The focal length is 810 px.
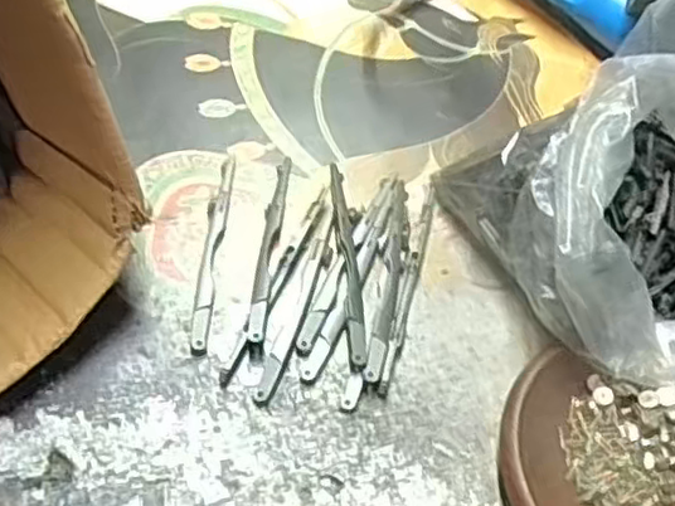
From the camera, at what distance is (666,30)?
1.140 feet

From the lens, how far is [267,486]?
29.9 centimetres

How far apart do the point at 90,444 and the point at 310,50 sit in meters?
0.23

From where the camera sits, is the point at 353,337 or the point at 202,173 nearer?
the point at 353,337

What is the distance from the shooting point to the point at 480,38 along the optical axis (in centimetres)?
44.2

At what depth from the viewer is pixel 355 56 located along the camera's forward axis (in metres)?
0.43

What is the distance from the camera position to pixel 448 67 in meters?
0.43

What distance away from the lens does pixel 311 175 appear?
1.242 ft

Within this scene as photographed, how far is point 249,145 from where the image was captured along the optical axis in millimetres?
389

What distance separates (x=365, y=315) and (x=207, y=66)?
166 millimetres

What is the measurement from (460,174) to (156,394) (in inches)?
6.23

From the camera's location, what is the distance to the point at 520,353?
337 mm

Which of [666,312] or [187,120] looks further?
[187,120]

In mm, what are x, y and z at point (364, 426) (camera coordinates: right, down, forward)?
(10, 67, 314)

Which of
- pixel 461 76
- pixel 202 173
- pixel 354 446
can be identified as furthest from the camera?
pixel 461 76

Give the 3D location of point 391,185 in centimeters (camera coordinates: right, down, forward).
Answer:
(2.5, -3.1, 37.8)

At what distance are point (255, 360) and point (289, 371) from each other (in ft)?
0.05

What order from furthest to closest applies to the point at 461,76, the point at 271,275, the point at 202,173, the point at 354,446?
the point at 461,76, the point at 202,173, the point at 271,275, the point at 354,446

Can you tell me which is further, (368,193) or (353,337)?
(368,193)

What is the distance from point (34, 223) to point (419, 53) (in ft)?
0.71

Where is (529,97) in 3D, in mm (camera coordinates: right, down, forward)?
(99, -80, 419)

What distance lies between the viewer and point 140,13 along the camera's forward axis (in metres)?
0.43

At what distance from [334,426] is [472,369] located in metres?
0.06
